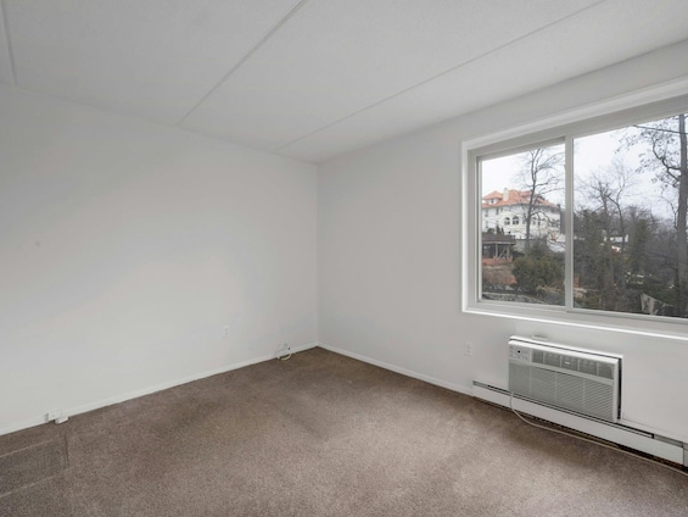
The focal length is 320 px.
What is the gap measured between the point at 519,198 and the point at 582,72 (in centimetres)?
95

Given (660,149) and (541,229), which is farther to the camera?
(541,229)

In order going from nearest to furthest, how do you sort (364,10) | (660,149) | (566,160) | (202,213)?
(364,10)
(660,149)
(566,160)
(202,213)

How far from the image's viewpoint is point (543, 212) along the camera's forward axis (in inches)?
100

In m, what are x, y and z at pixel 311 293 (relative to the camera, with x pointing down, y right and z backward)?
(0.47, -0.43, -4.30)

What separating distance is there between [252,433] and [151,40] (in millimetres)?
2562

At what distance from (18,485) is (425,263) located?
314cm

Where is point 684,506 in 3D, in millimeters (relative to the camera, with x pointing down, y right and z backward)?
(1243, 1713, -1519)

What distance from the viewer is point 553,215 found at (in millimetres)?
2485

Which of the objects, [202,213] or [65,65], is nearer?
[65,65]

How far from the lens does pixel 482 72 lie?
2135 mm

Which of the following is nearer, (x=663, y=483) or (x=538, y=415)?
(x=663, y=483)

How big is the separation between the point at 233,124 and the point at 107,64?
1.06m

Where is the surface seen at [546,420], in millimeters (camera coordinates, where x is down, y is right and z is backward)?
(1194, 1501, -2282)

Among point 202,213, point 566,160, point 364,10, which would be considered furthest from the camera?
point 202,213

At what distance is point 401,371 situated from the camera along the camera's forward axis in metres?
3.32

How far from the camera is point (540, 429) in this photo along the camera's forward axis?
2.22 meters

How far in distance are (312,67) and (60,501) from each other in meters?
2.85

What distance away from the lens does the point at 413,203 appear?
3.20m

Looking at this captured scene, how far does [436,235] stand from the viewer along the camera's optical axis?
300 centimetres

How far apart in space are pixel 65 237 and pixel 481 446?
3428 mm

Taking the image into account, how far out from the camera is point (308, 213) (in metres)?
4.26

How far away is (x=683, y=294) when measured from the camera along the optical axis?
193 centimetres
